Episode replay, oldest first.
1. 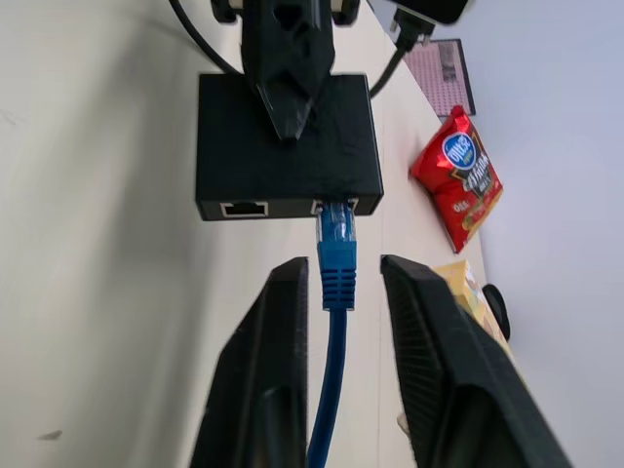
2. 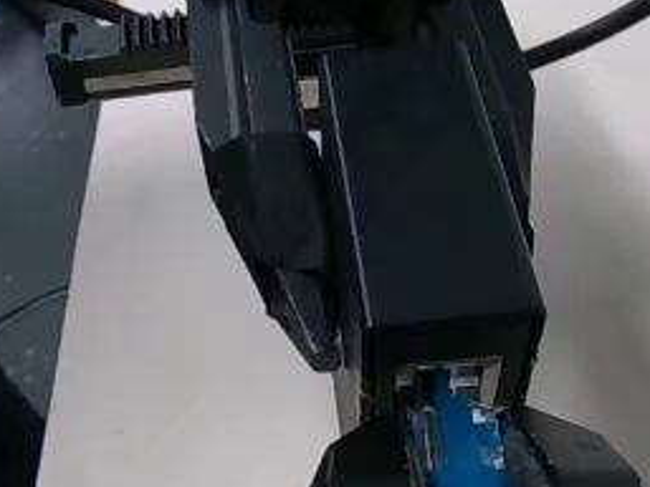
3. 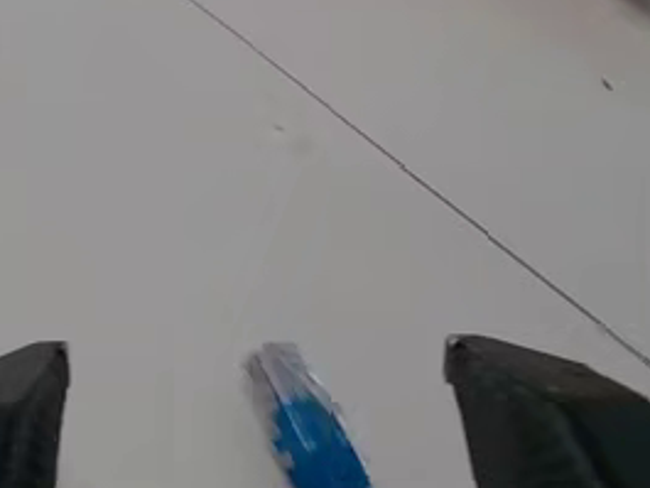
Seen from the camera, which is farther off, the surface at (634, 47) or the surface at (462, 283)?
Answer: The surface at (634, 47) is the farther one.
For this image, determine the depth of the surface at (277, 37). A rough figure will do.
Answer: Maybe 28 centimeters.
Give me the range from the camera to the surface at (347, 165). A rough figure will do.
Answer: It's roughly 25 centimeters from the lens.
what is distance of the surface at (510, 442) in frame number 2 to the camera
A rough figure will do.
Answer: Looks like 9 centimeters.
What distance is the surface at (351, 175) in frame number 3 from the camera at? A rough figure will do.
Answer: 24 centimeters from the camera.
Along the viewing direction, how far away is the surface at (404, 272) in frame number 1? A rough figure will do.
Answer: About 8 centimeters from the camera.
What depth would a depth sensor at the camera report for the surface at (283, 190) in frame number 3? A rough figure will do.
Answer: It's about 23 centimeters away.
